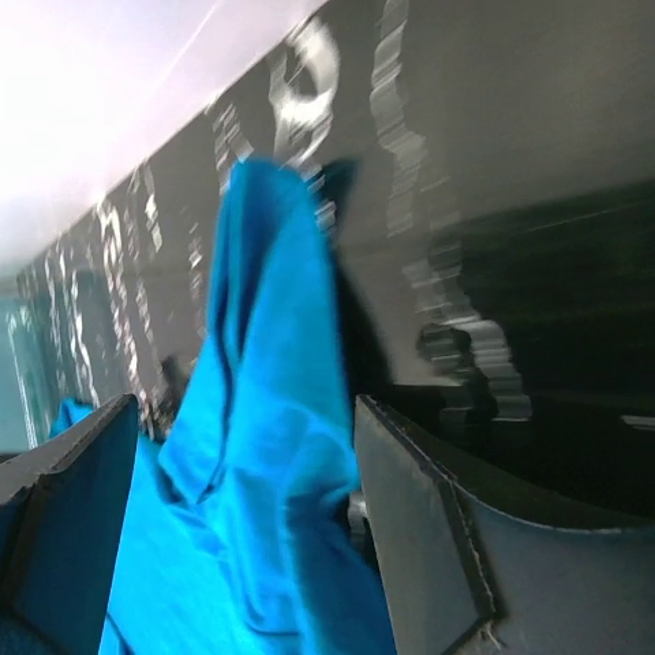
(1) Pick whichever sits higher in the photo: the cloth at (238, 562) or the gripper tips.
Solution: The gripper tips
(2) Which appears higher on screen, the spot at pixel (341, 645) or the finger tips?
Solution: The finger tips
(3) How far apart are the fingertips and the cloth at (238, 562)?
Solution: Around 9 centimeters
